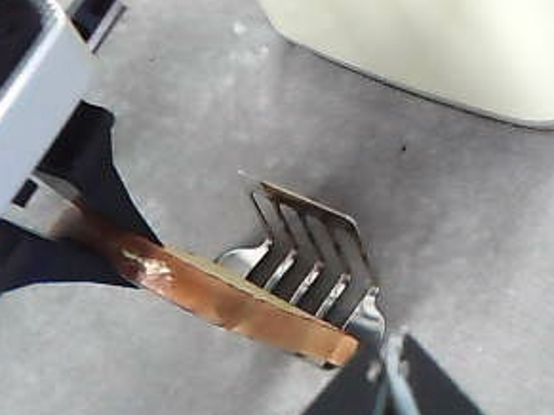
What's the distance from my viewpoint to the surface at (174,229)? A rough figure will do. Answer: 54 centimetres
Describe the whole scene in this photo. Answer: A brown-edged slab is near the lower middle, beside a small metal piece with several slots, on a mottled grey surface. Dark and silver gripper parts show at the left and at the bottom right. A cream-coloured object with a rounded corner fills part of the top right.
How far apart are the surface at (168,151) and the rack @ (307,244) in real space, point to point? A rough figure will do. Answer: 13 centimetres
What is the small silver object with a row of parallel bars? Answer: It looks like a small metal rack with slots.
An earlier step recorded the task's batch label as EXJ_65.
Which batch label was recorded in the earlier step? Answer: The recorded batch label was EXJ_65.
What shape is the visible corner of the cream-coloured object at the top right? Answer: Smoothly rounded
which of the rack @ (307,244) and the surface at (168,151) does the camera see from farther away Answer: the surface at (168,151)
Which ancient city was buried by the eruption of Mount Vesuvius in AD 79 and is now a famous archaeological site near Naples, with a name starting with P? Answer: Pompeii
